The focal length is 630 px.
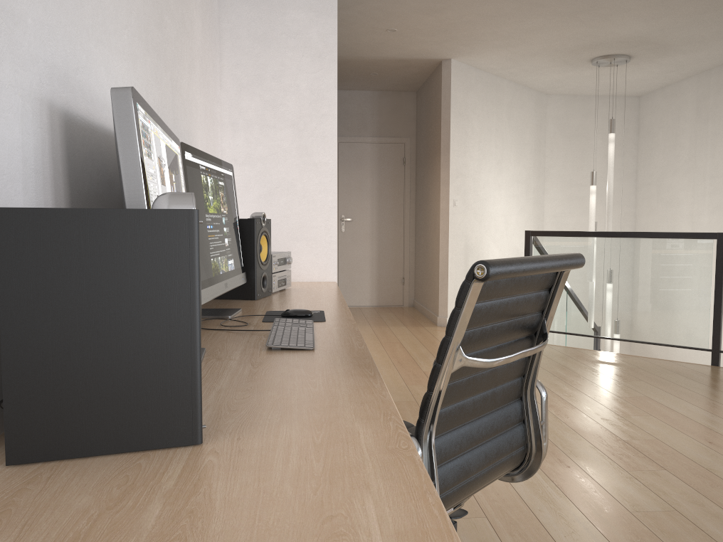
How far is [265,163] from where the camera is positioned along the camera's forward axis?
3281 millimetres

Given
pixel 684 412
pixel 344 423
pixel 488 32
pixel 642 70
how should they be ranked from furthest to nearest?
pixel 642 70 → pixel 488 32 → pixel 684 412 → pixel 344 423

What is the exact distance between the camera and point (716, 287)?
471 cm

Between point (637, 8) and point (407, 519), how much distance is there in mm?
5161

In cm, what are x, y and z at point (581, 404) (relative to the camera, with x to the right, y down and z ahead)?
(130, 79, 372)

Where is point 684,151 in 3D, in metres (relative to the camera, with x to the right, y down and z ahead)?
(3.66, -1.36, 7.14)

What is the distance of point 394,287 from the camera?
8.03 meters

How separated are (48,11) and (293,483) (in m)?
0.91

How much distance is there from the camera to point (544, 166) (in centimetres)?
806

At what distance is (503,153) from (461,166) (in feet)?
3.05

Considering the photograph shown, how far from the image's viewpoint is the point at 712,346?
475 centimetres

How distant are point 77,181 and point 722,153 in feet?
22.5

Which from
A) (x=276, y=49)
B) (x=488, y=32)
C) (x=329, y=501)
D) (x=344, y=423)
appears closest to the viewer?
(x=329, y=501)

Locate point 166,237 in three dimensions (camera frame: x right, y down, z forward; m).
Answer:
(-0.26, -0.04, 0.84)

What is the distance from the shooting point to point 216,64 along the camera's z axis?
3.11m

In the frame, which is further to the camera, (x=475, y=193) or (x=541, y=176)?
(x=541, y=176)

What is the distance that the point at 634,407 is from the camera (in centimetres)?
365

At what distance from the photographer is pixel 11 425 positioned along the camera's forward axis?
79 centimetres

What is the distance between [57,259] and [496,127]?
673 centimetres

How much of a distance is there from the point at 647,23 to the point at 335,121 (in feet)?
11.0

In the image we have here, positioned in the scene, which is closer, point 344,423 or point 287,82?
point 344,423

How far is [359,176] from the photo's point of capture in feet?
25.9

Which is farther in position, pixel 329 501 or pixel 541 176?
pixel 541 176
